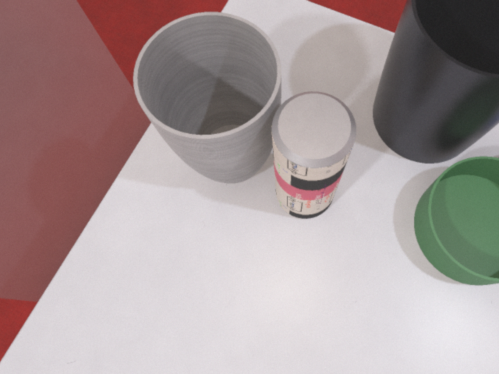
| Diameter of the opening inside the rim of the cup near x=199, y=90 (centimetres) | 9 centimeters |
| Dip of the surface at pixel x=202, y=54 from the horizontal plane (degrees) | 87 deg |
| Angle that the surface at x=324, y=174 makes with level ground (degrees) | 90 deg |
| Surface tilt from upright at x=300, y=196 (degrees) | 0 deg |
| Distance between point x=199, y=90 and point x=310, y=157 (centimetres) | 15 centimeters |
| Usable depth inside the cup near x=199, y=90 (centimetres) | 13 centimeters |
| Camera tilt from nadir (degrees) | 19 deg |
